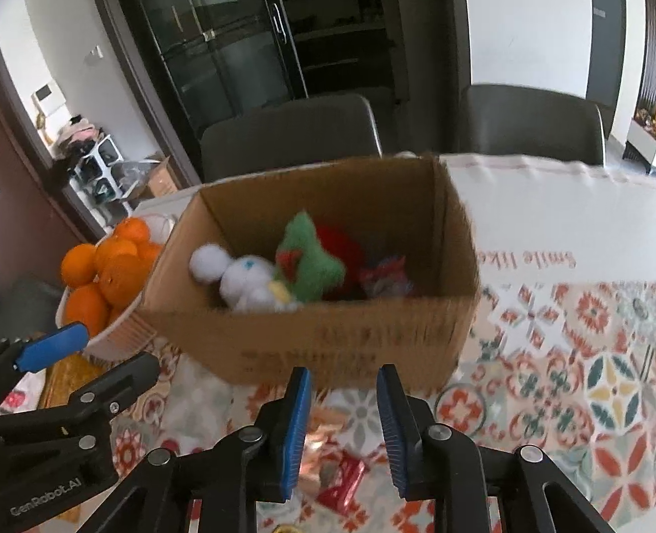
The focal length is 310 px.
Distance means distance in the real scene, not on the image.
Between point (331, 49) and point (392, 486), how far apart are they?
3222mm

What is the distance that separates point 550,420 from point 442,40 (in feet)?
4.95

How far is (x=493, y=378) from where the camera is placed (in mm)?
247

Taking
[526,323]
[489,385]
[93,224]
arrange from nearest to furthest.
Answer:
[489,385] < [526,323] < [93,224]

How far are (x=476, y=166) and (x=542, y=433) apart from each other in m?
0.42

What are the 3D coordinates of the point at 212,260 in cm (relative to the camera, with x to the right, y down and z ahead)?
(-10.5, -0.7, 26.7)

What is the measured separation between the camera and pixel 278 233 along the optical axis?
31.8 cm

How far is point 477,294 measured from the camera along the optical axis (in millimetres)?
145

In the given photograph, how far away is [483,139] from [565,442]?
532 millimetres

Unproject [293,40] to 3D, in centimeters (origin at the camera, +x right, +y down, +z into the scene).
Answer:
(-16.4, -100.2, 108.3)

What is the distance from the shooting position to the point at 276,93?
4.254 ft

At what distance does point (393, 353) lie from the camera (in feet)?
0.63

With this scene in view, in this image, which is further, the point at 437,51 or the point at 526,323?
the point at 437,51

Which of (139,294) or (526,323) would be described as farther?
(139,294)

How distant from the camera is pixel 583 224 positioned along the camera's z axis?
338 mm

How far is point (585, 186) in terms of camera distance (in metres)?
0.39

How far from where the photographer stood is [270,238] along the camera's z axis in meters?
0.32
